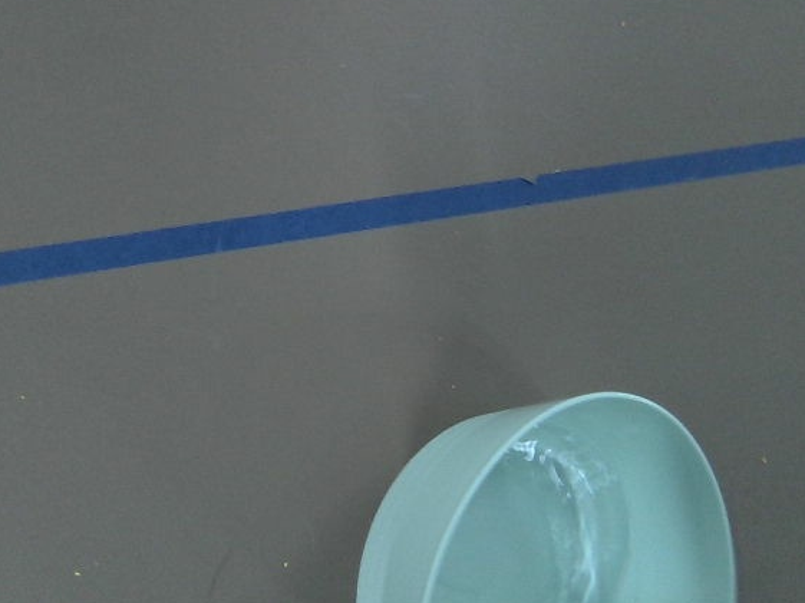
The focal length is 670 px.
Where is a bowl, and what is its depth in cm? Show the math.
Pixel: (553, 523)
Opposite edges: (375, 518), (726, 518)
Size in the image = 726 - 375 = 351 px
Real size ≈ 11.2 cm
Depth = focal length * real size / size in the image = 670 * 11.2 / 351 = 21.4 cm
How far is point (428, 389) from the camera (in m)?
0.230
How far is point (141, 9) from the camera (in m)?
0.207
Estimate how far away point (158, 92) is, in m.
0.209
